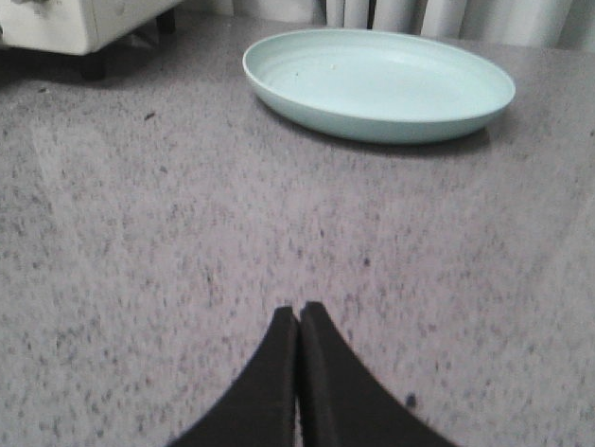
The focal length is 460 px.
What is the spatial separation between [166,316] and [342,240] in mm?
88

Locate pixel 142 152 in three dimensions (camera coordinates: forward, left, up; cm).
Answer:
(27.4, 9.1, 4.2)

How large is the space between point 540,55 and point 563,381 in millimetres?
444

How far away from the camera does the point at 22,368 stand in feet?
0.513

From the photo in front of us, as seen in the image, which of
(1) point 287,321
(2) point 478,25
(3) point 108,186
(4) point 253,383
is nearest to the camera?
(4) point 253,383

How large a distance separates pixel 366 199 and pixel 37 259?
15.8 centimetres

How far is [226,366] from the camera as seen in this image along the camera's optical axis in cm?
16.1

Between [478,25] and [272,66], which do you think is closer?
[272,66]

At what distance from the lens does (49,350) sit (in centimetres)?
16.2

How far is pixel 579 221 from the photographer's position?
0.245m

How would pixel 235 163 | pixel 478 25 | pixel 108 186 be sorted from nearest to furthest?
pixel 108 186
pixel 235 163
pixel 478 25

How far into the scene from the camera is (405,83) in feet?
1.262

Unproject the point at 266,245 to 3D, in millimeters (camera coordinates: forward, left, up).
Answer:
(214, 14, -10)

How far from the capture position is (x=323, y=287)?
0.637ft

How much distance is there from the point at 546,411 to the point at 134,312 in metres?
0.149

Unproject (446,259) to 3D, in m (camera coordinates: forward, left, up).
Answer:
(0.214, -0.069, -0.016)

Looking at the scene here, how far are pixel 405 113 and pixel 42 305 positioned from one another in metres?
0.262

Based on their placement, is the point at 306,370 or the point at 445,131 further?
the point at 445,131

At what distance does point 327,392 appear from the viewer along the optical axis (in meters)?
0.076

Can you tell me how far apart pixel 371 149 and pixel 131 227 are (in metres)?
0.155

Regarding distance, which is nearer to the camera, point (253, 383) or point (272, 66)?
point (253, 383)

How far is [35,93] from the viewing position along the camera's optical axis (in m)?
0.331

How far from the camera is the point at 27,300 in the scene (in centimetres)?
18.0
